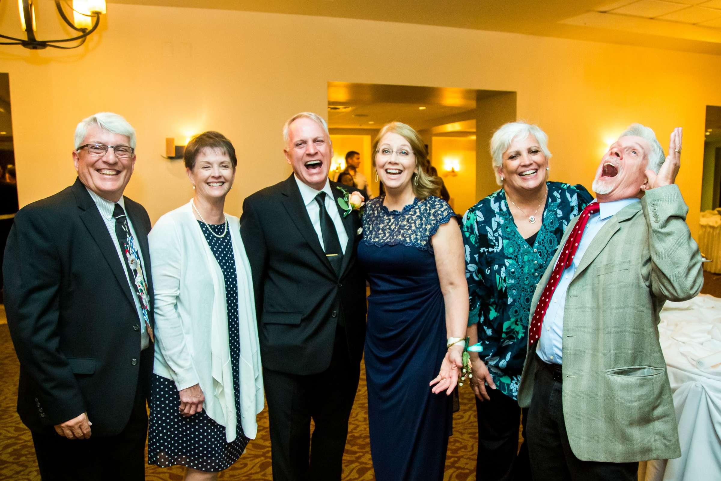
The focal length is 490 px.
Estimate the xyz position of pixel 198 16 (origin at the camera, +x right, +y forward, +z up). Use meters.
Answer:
(-1.92, 5.77, 2.65)

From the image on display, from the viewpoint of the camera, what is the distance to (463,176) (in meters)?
19.7

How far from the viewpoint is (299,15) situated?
607 centimetres

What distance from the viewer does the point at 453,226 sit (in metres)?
2.03

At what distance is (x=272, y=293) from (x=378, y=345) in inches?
20.2

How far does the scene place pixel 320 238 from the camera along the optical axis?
215cm

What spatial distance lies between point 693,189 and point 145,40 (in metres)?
8.85

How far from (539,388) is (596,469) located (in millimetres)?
299

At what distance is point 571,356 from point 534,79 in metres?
6.63

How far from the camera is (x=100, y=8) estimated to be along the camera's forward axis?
13.4 feet

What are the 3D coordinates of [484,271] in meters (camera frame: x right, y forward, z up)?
(0.54, 2.12, -0.13)

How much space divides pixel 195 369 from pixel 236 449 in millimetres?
431

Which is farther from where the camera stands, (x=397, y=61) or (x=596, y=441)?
(x=397, y=61)

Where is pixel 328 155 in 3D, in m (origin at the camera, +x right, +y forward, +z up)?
(-0.15, 2.23, 0.39)

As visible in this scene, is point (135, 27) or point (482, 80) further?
point (482, 80)

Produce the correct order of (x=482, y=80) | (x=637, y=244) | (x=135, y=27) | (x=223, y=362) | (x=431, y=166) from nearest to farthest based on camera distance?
(x=637, y=244) < (x=223, y=362) < (x=431, y=166) < (x=135, y=27) < (x=482, y=80)

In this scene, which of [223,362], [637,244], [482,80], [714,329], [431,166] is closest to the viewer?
[637,244]

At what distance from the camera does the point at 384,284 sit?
82.7 inches

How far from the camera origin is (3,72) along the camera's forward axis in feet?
17.6

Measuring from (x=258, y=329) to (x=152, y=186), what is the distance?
438cm

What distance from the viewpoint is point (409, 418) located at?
2070mm

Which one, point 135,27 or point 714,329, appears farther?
point 135,27

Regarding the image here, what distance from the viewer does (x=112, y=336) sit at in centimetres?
170
